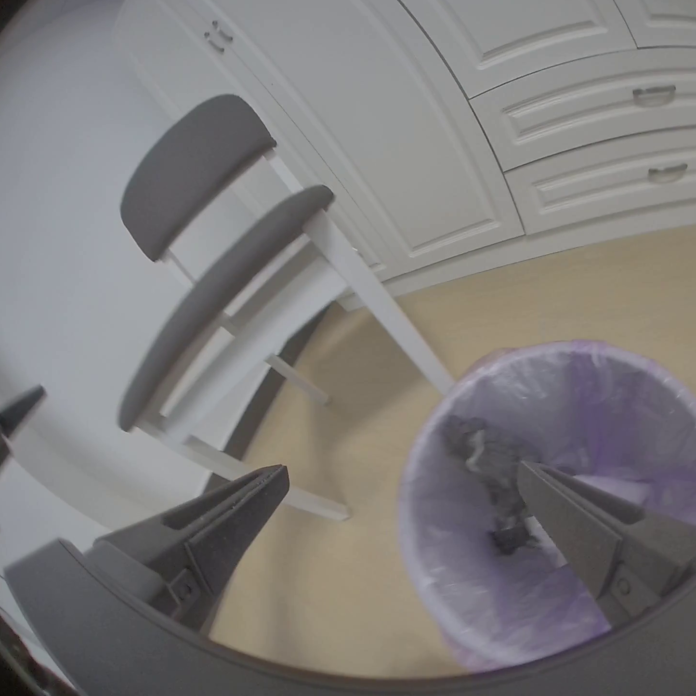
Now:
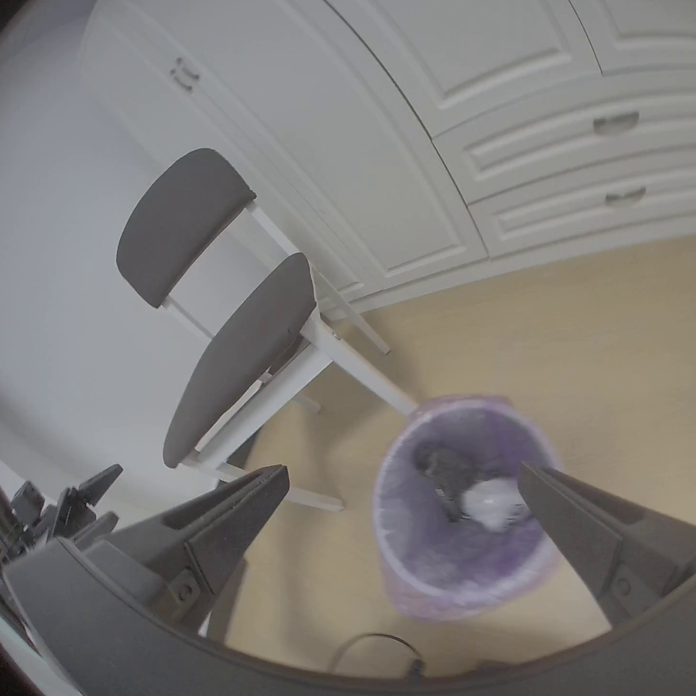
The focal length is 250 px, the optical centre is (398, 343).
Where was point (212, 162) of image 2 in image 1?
[233, 106]
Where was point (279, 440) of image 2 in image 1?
[280, 435]
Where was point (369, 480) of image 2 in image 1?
[381, 483]
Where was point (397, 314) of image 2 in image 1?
[420, 301]
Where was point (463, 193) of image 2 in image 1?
[500, 159]
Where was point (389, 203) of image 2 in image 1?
[419, 169]
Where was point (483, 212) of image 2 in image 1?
[521, 181]
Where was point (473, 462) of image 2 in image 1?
[540, 447]
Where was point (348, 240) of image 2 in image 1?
[371, 213]
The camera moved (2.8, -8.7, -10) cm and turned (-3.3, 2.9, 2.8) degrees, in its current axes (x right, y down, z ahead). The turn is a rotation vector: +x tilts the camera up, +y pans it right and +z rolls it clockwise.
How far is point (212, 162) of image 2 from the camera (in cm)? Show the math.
In image 1: (233, 106)
Lens distortion: too large to triangulate
Estimated depth: about 38.4 cm
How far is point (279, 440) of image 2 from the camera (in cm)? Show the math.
In image 1: (280, 435)
Lens distortion: too large to triangulate
Estimated depth: about 89.2 cm
